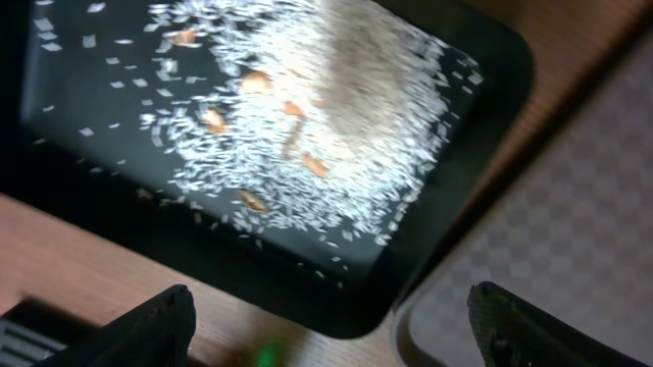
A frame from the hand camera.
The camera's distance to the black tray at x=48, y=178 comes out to 8.0 inches.
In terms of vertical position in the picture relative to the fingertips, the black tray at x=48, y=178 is further up.
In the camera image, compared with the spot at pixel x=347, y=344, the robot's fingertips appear higher.
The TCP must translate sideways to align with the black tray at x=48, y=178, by 6.9 inches left.
